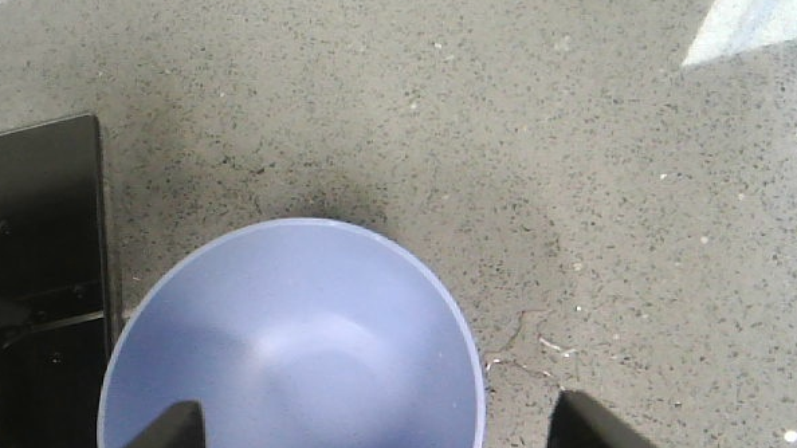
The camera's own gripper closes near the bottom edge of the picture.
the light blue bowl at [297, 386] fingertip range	205 millimeters.
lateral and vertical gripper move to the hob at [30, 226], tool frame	192 millimeters left / 38 millimeters down.
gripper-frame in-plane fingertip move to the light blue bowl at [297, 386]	39 millimeters left / 95 millimeters down.
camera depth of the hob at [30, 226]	368 millimeters.
